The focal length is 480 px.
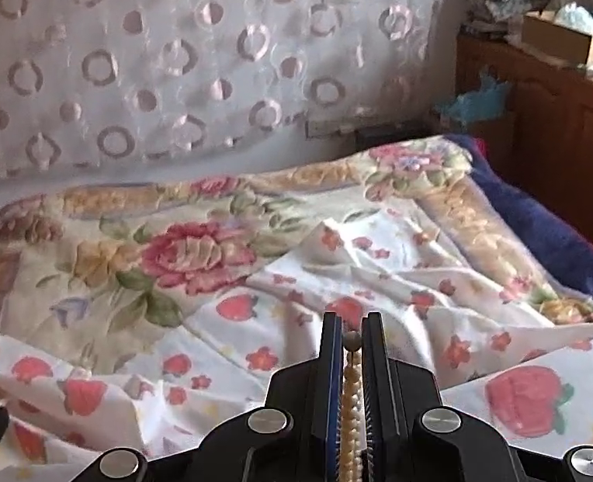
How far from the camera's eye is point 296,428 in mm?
82

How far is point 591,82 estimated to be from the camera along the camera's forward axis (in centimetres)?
133.4

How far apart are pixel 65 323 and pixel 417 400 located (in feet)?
3.003

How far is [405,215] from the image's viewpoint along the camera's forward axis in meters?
1.136

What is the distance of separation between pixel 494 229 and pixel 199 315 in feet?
2.247

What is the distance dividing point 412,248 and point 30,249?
0.895 m

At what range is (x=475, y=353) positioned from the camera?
0.671m

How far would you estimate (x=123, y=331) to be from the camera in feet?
2.819

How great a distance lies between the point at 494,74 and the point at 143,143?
5.036ft

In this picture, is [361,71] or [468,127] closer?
[468,127]

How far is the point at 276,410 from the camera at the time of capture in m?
0.085

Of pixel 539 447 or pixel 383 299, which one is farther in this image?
pixel 383 299

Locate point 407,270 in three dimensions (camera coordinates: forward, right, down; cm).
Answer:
(96.5, 22.8, 6.2)

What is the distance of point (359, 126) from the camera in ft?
6.923

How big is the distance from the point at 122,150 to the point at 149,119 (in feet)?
0.602

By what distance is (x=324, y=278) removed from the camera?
3.080ft

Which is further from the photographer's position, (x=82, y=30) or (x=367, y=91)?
(x=367, y=91)

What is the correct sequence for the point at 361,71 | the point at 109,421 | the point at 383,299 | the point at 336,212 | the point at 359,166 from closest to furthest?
the point at 109,421 < the point at 383,299 < the point at 336,212 < the point at 359,166 < the point at 361,71

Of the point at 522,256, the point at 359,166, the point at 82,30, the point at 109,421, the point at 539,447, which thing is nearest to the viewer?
the point at 539,447

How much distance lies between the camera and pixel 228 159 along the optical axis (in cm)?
208.0

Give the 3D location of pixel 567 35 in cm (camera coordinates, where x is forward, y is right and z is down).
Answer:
(141.4, 97.3, -74.4)

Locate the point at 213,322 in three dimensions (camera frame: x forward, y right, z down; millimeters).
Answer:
(863, -153, 150)

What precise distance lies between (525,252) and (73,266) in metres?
1.016
